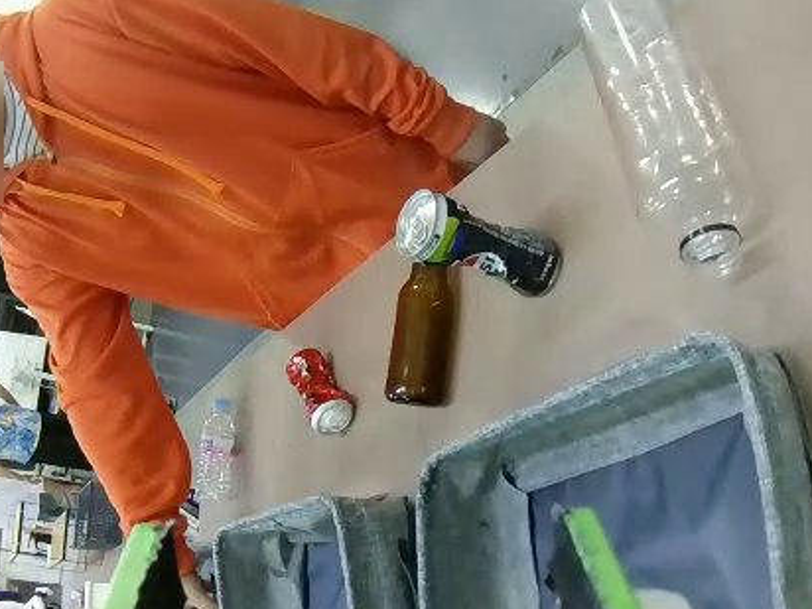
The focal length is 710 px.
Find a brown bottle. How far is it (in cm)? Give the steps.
Location: (426, 302)
Opposite edges: (394, 331), (452, 338)
Span in the image = √((452 − 394)² + (338 − 331)²) = 58 px
Physical span ≈ 5.7 cm
Distance = focal length × physical span ÷ span in the image = 710 × 5.7 ÷ 58 = 69.8 cm
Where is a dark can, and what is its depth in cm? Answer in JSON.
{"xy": [436, 233], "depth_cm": 51.8}
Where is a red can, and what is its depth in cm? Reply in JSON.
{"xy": [332, 410], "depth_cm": 81.4}
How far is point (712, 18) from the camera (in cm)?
45.6
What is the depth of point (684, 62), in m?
0.469
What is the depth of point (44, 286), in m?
0.893
